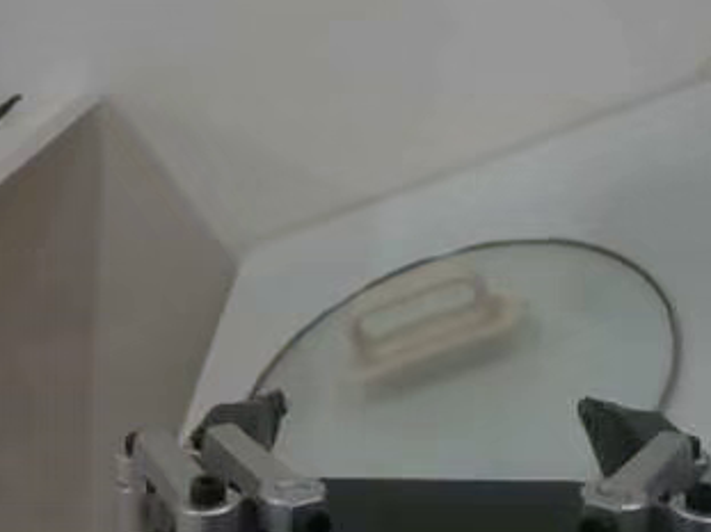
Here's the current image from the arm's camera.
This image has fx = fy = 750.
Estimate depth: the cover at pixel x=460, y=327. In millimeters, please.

439

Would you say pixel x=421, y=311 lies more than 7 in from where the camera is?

yes

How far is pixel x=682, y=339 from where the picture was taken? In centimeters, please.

40.6

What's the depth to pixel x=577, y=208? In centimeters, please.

57.4

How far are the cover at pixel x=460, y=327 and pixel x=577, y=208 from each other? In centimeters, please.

19.3

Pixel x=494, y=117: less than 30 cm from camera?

no

